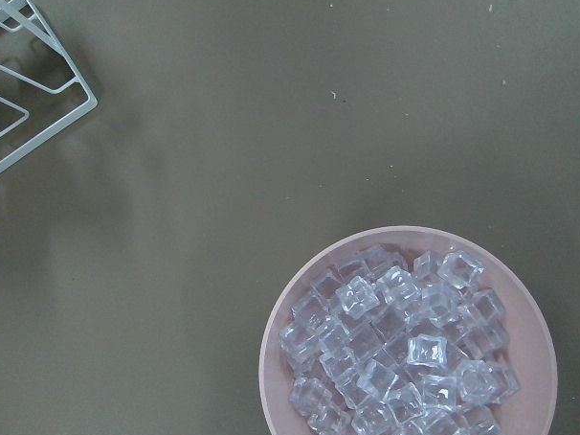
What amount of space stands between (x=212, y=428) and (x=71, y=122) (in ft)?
1.025

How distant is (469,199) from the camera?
396mm

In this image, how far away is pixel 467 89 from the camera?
0.404 metres

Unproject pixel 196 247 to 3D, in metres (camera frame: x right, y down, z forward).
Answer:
(-0.086, 0.028, 0.410)

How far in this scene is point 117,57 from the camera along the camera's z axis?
16.91 inches

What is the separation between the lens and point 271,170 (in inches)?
16.17

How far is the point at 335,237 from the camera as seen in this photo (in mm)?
402

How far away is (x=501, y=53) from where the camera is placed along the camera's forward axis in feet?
1.328

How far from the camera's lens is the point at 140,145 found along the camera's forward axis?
0.421 m

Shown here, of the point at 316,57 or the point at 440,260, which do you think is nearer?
the point at 440,260

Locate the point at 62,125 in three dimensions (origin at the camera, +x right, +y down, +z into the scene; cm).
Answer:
(-21.4, -8.6, 42.3)

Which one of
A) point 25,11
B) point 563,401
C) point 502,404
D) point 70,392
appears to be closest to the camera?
point 502,404

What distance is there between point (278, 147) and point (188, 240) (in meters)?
0.119

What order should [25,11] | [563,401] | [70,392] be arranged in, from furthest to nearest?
[25,11]
[70,392]
[563,401]

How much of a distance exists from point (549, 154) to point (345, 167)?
182mm

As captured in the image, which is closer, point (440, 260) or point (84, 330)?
point (440, 260)

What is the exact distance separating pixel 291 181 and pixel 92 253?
197 millimetres

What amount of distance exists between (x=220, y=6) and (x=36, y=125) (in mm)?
207

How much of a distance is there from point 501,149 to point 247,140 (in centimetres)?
23.0

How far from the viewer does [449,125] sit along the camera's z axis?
40.3 cm

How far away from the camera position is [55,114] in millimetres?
423

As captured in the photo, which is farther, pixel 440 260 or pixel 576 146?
pixel 576 146

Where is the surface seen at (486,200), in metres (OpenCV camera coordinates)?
(0.175, -0.015, 0.395)
